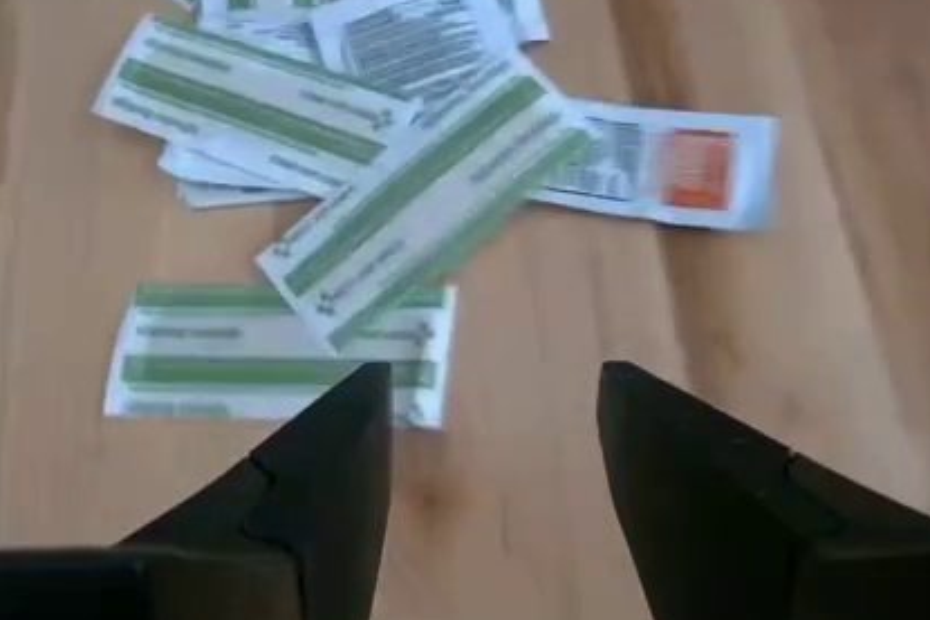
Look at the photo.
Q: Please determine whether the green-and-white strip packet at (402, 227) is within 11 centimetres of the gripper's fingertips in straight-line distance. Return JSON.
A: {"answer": true}
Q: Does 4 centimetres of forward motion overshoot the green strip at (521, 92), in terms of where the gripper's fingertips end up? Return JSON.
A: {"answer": false}
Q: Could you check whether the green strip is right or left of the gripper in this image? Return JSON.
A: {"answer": "right"}
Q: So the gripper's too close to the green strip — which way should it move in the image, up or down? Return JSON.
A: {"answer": "down"}
